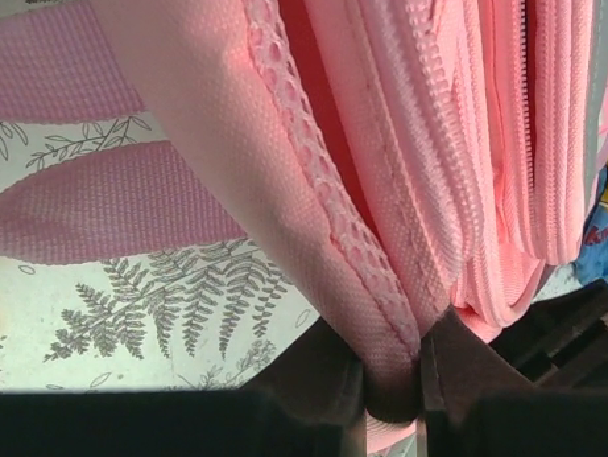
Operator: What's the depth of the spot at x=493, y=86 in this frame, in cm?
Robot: Around 11.8 centimetres
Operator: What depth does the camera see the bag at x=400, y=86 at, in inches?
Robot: Around 3.3 inches
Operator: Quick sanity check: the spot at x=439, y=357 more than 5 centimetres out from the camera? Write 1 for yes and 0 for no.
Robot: 1
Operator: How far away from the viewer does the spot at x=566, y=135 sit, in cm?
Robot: Around 11.8 centimetres
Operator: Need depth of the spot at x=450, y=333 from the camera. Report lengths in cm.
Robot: Around 9.6 centimetres
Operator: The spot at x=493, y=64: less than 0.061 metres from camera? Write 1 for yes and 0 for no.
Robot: 0
